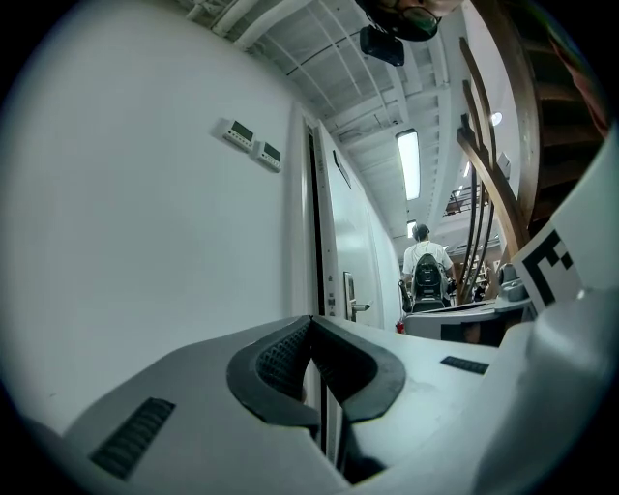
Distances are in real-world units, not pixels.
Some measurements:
[request] Distance of the spot at (x=221, y=233) relative to the spot at (x=252, y=119)? Reply in plain English.
[reply] approx 423mm
[request] How far from the camera would you say the spot at (x=252, y=119) is? Reply in plain English.
[reply] Approximately 379mm.
[request] Is the spot at (x=353, y=142) nearer the camera than the spot at (x=305, y=180), or is it the reverse? Reply in plain English.
[reply] The spot at (x=305, y=180) is nearer the lens.
